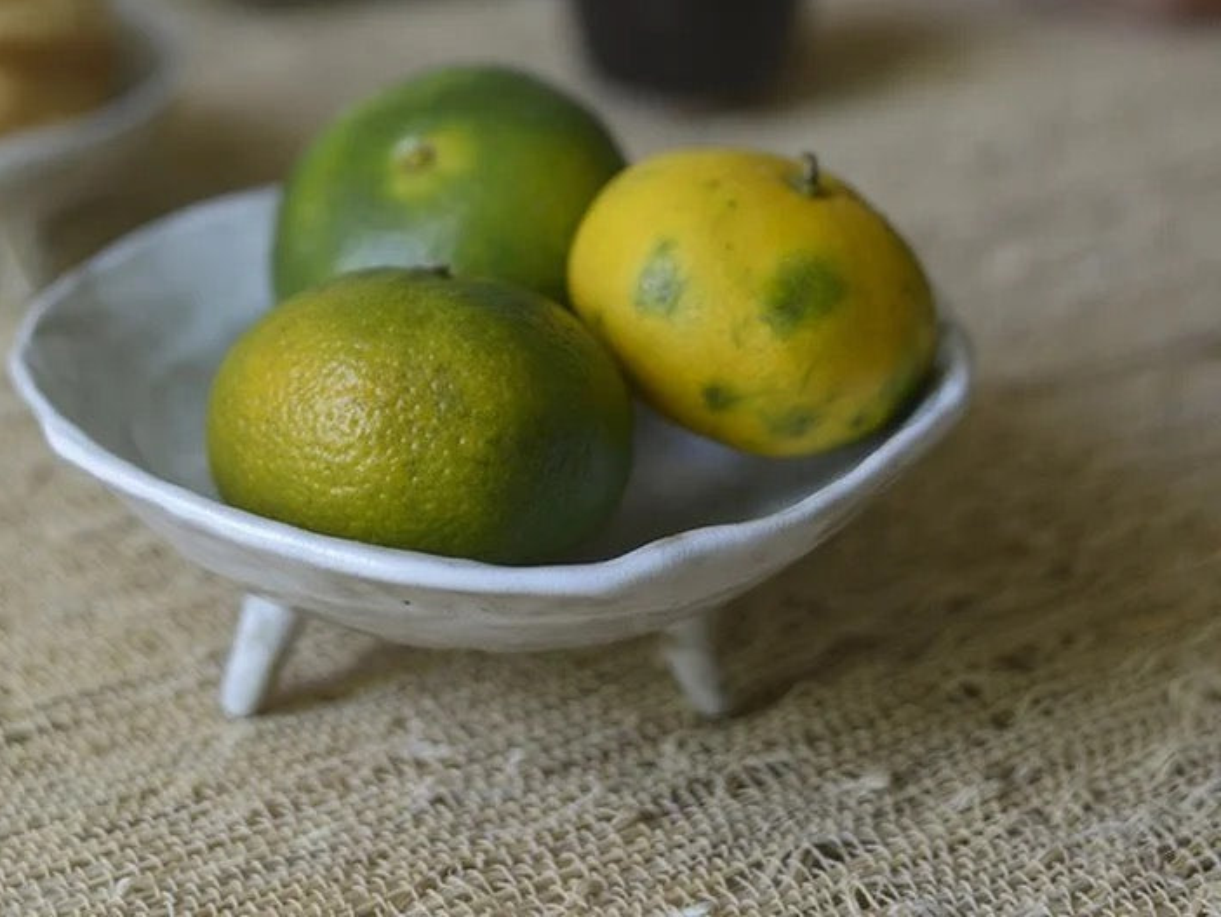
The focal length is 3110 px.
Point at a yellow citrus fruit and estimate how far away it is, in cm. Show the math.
Position in the image: (423, 416)
Edge pixels: (211, 395), (628, 437)
Apparent span = √((628 − 211)² + (437 − 395)²) = 419 px
Actual span ≈ 6.9 cm
Distance = focal length × actual span ÷ apparent span = 3110 × 6.9 ÷ 419 = 51.2 cm
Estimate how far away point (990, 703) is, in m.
0.548
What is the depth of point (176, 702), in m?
0.549
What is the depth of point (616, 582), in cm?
49.9
